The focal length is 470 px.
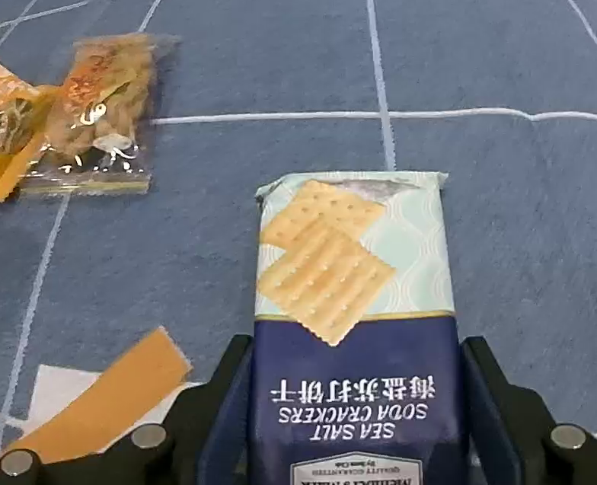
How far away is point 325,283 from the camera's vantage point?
0.122 metres

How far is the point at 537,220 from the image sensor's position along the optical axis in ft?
0.465

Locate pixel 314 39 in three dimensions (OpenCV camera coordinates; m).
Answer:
(0.006, -0.095, 0.205)

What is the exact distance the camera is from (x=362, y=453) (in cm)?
9.8

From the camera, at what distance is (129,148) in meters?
0.164

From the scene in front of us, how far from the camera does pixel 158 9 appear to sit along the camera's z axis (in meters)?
0.238

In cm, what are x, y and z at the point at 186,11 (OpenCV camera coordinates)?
(-6.6, -12.7, 23.3)

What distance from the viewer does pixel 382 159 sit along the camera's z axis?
0.529 ft

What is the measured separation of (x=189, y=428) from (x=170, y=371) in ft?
0.155

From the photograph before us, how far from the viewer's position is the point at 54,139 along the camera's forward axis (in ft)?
0.531

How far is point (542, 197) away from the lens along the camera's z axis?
0.146m

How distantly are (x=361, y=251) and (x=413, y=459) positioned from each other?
56 millimetres

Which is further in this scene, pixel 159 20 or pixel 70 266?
pixel 159 20

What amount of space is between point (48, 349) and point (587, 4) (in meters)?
0.321

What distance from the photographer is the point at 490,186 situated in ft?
0.494

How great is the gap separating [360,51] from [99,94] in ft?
0.376

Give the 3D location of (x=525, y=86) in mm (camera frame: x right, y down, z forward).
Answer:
(97, -68, 177)

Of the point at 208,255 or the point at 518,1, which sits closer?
the point at 208,255

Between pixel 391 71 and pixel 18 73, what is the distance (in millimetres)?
208

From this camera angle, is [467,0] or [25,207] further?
[467,0]

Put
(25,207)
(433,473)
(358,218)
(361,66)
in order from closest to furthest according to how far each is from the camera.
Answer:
(433,473)
(358,218)
(25,207)
(361,66)

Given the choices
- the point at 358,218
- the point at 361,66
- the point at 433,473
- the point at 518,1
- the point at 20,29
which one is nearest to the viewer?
the point at 433,473

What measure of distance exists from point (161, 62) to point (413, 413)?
0.190 metres
